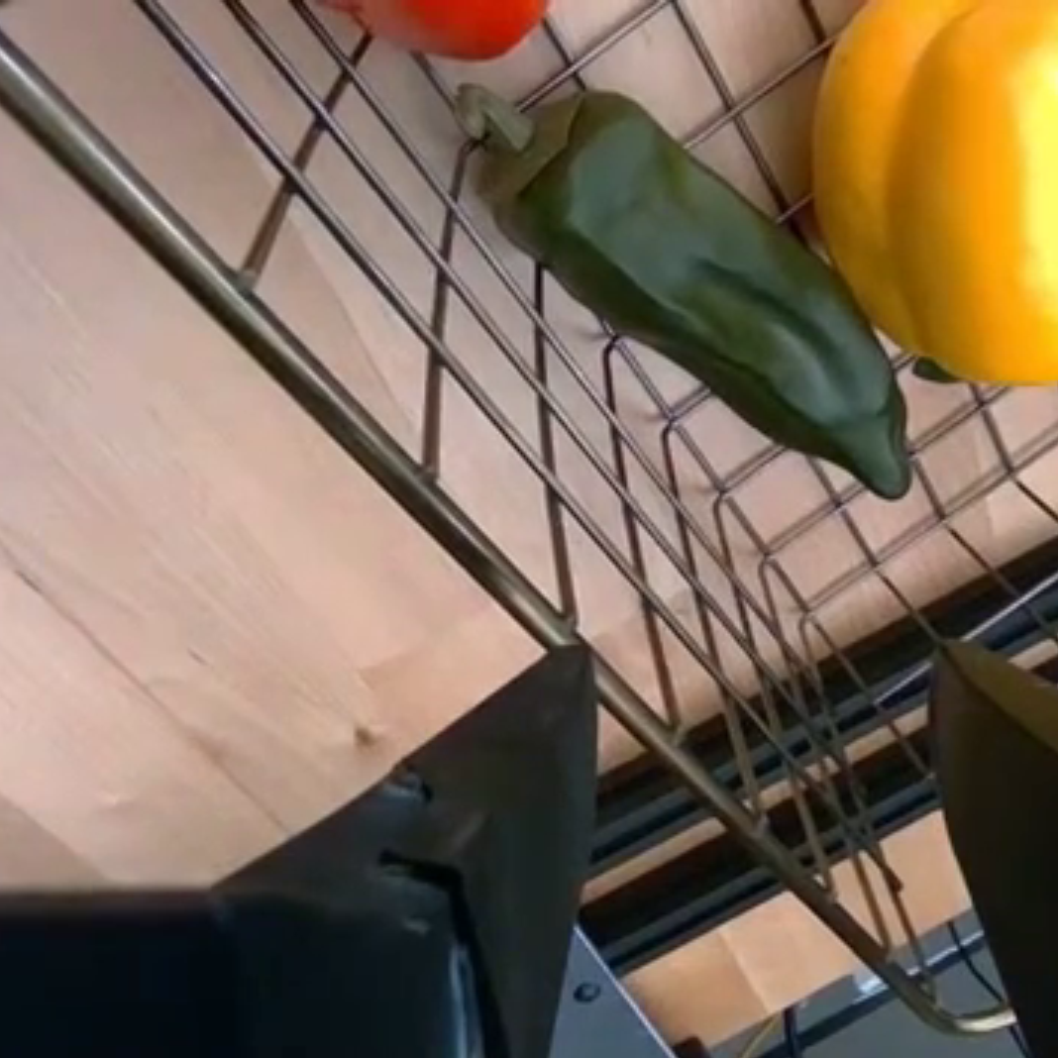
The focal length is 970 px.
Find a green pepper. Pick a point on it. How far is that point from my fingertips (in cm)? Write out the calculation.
Where the fingertips would meet: pixel (749, 701), depth ≈ 10.9 cm
Green pepper: pixel (708, 283), depth ≈ 20.1 cm
Forward = object depth - fingertip depth = 20.1 - 10.9 = 9.2 cm
Right of the fingertips ≈ 0.1 cm
Down from the fingertips ≈ -7.1 cm
Distance = sqrt(forward^2 + right^2 + down^2) = sqrt(9.2^2 + 0.1^2 + (-7.1)^2) = 11.6 cm
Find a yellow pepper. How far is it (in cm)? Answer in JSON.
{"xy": [1017, 179], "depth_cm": 17.6}
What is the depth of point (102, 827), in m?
0.262
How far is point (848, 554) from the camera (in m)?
0.298
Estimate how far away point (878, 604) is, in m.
0.310
